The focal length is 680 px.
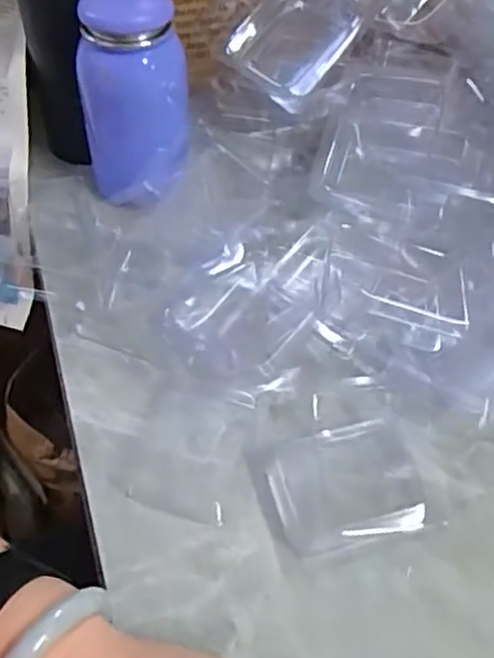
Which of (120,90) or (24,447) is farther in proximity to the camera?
(24,447)

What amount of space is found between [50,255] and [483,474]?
324 mm

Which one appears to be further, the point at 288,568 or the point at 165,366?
the point at 165,366

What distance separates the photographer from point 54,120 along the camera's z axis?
542mm

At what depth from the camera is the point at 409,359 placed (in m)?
0.414

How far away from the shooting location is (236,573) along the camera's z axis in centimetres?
35.0

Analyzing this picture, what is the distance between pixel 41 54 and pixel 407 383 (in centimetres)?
36.2

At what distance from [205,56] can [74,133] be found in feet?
0.491

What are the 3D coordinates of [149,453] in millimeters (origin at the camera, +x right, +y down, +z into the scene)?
(-55, 70, 391)

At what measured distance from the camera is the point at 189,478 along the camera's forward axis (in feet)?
1.258

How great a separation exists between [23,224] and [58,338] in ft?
0.389

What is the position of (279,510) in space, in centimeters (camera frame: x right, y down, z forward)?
(1.7, 9.7, 37.1)

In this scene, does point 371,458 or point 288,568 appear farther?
point 371,458

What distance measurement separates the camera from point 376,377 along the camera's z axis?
1.350ft

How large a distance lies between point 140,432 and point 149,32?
0.820 feet

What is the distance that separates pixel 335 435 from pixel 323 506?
43 millimetres

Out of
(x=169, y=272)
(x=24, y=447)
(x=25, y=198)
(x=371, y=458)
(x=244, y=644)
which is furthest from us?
(x=24, y=447)

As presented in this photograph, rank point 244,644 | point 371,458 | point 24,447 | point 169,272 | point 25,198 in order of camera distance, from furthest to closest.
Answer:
point 24,447, point 25,198, point 169,272, point 371,458, point 244,644

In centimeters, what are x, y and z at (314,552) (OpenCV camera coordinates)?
(3.4, 11.4, 35.5)

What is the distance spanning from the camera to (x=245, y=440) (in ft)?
1.304

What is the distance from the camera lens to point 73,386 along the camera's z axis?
0.419m

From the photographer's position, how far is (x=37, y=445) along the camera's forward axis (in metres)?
0.706

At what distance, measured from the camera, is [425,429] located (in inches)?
15.89
